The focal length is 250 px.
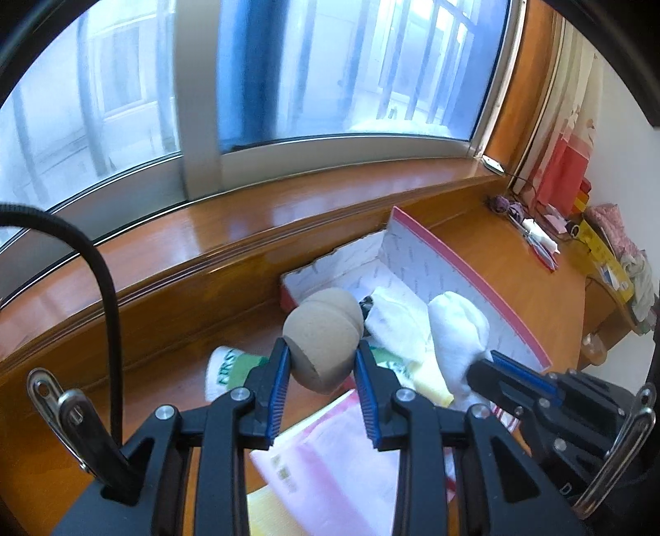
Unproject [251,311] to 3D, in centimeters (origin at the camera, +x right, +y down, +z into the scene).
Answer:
(-7.7, 3.3, 27.5)

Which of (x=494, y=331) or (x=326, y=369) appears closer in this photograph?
(x=326, y=369)

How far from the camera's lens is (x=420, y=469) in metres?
0.047

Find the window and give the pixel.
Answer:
(289, 83)

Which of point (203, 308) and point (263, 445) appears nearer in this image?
point (263, 445)

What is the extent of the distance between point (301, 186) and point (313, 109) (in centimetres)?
11.4

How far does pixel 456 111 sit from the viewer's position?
0.431 meters

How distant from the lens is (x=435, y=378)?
0.779 feet

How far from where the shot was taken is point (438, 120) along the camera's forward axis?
16.70 inches

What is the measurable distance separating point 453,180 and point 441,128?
16.9 cm

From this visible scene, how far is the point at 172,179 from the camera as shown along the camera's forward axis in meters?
0.238

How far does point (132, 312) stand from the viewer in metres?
0.173

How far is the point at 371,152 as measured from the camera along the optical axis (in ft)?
1.183

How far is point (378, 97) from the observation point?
12.50 inches

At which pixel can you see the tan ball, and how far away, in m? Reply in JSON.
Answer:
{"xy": [324, 336], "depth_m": 0.106}

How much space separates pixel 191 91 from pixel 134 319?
0.211 metres

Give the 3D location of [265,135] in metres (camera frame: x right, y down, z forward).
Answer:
(-0.066, -0.174, 0.262)

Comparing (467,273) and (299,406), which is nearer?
(299,406)
